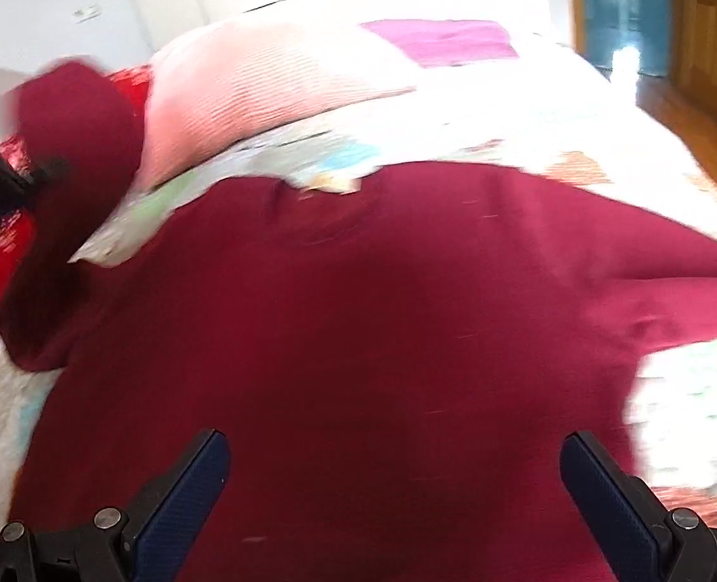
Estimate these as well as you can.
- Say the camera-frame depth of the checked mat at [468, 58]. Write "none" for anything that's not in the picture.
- none
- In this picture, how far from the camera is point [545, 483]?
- 12.3 cm
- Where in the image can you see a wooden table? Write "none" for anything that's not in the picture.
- none
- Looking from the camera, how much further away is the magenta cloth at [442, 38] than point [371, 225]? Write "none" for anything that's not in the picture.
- 36.2 cm
